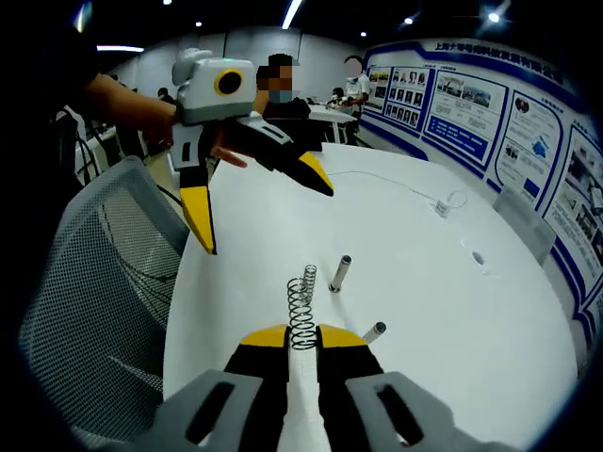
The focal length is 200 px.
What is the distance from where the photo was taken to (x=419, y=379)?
0.155m

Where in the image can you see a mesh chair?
(94, 282)

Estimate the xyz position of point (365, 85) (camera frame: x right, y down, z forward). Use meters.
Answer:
(0.768, -1.902, 1.939)

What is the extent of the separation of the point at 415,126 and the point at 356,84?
111.6 centimetres

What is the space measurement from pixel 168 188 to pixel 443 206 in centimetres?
240.1

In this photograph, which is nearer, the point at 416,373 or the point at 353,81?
the point at 416,373

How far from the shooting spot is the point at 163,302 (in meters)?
0.231

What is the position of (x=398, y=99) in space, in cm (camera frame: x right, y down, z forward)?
(160.0, -231.4, 257.2)

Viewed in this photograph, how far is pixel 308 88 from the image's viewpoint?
3.684m

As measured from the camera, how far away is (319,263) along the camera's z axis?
28.2 centimetres

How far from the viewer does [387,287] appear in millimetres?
260

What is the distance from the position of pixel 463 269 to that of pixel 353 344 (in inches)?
14.62

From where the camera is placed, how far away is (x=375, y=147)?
11.812 ft

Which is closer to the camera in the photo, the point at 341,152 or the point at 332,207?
the point at 332,207

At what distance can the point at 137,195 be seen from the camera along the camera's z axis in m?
0.208

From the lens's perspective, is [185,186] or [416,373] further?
[416,373]

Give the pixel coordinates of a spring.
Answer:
(301, 315)

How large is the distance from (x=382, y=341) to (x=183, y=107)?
0.321m

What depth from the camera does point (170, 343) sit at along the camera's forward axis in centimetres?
15.9
